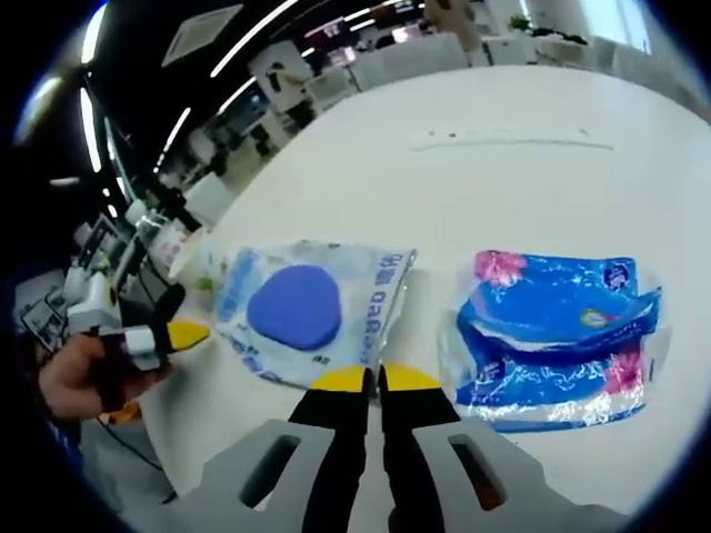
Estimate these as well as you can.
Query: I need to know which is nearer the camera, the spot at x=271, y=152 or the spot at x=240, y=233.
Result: the spot at x=240, y=233
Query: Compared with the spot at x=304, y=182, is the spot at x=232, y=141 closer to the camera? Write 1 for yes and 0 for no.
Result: 0
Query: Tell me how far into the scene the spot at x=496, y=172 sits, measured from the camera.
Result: 19.6 cm
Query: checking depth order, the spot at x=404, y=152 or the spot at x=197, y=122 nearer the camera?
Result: the spot at x=404, y=152
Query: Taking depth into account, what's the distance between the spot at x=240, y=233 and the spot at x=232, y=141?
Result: 454.8 cm
